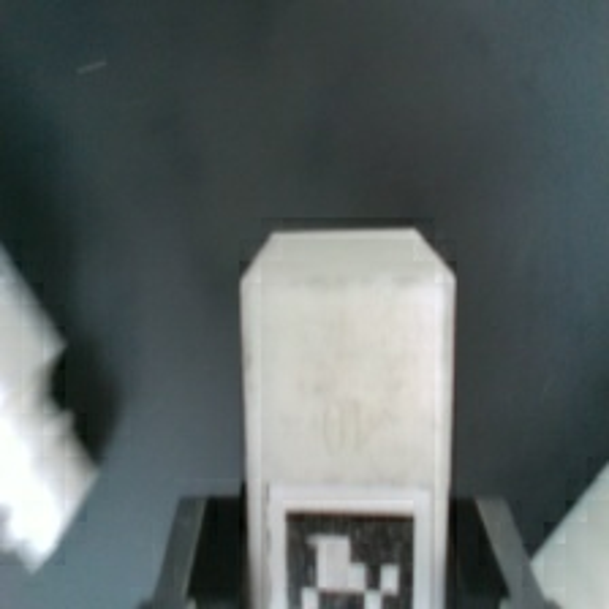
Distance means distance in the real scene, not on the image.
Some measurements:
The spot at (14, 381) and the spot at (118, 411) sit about 0.032 m from each other.
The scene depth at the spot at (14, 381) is 0.143 m.
